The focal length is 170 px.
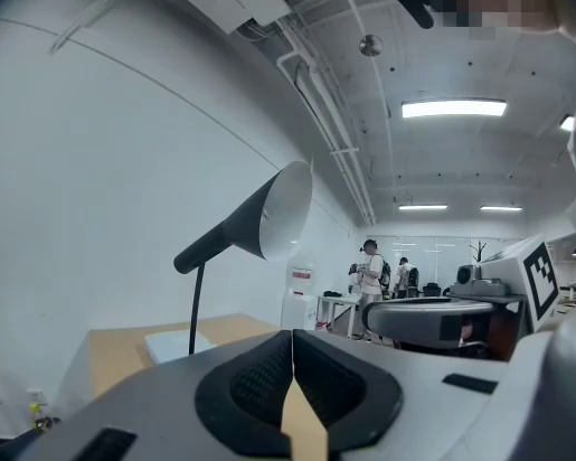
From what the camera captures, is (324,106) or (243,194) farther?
(324,106)

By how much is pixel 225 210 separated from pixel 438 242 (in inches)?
210.90

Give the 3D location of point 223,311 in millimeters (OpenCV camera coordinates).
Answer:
(-479, 591, 1107)

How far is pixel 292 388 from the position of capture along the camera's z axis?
1.421 feet

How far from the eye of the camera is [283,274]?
177.6 centimetres

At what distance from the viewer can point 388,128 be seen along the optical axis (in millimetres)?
1822

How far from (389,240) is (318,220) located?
3197mm

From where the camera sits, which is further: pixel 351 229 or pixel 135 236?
pixel 351 229

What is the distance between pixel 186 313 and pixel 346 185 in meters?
4.177

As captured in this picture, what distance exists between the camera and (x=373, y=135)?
2.901 m

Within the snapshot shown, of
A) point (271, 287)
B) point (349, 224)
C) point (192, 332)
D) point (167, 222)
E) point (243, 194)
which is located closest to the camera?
point (192, 332)

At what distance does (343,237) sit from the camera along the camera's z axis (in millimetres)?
3748

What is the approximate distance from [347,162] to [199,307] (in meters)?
2.611

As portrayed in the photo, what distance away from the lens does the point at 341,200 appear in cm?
368.7

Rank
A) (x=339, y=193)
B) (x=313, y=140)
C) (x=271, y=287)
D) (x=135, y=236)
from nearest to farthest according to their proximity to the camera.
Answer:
(x=135, y=236), (x=271, y=287), (x=313, y=140), (x=339, y=193)

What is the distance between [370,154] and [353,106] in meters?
1.359

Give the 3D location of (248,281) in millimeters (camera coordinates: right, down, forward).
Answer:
(-329, 424, 1346)

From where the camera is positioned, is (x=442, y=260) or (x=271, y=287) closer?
(x=271, y=287)

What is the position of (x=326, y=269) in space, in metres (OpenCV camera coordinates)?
(0.652, 0.658, 2.782)

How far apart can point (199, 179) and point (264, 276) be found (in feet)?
3.235

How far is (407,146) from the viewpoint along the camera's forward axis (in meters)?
2.805

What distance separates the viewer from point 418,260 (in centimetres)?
392.2

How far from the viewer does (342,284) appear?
3715 millimetres
